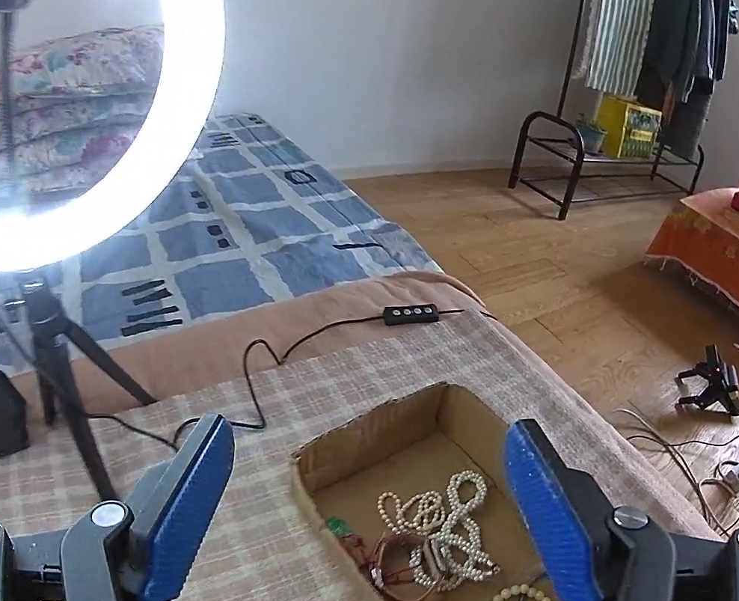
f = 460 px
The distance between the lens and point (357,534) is 331 mm.
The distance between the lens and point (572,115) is 1946 mm.
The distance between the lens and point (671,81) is 1635 mm.
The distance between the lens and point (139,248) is 683 mm.
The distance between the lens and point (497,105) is 1939 mm.
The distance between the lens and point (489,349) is 536 mm.
